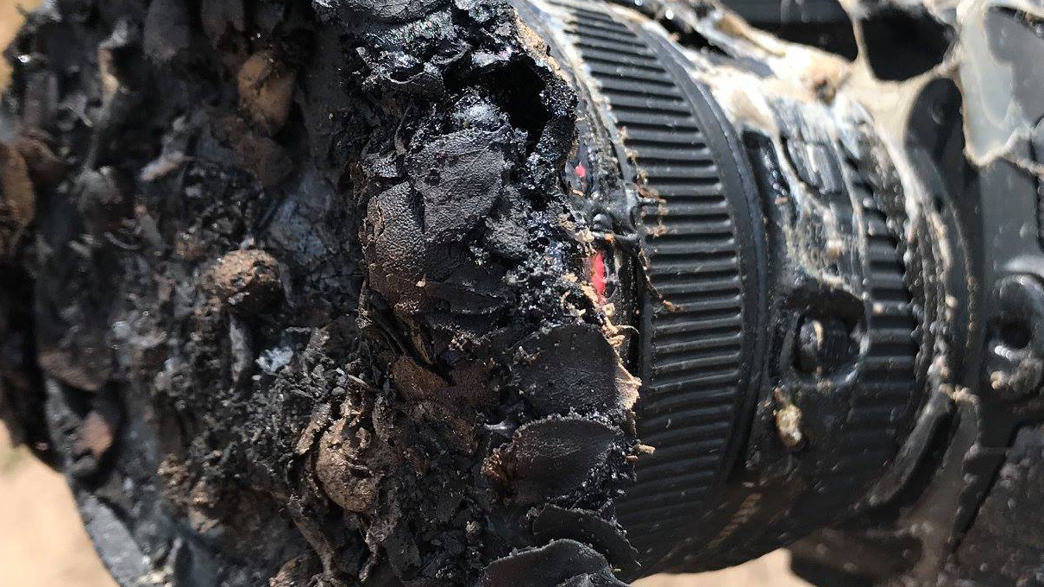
depth reading for the ribbed rubber zoom ring at (679, 268) - 0.23 meters
point (206, 226) depth from viewpoint - 0.25 meters
farther one between point (967, 545) and point (223, 443) - point (967, 545)
depth to the camera body at (910, 254) - 0.28 meters
range to point (32, 308) - 0.29 meters
